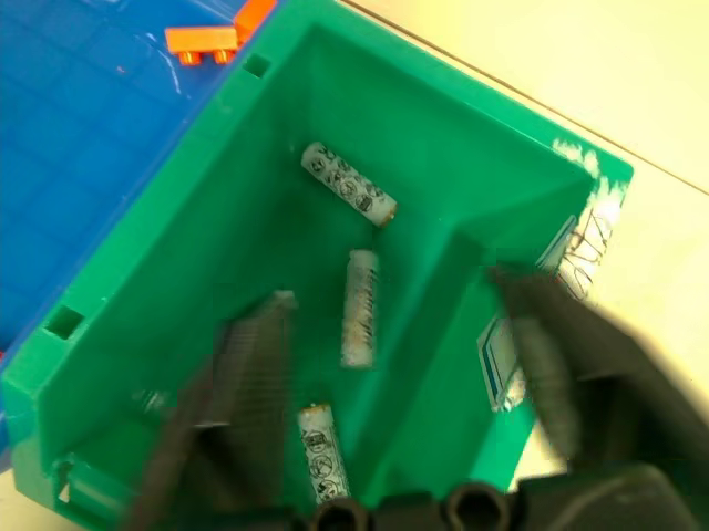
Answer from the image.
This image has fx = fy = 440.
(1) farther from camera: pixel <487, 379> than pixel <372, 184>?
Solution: No
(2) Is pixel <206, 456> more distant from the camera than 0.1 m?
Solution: No
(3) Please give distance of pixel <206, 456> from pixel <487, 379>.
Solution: About 0.102 m.
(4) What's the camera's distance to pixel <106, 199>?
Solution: It's about 0.195 m away.
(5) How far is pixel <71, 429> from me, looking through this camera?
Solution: 0.122 m.
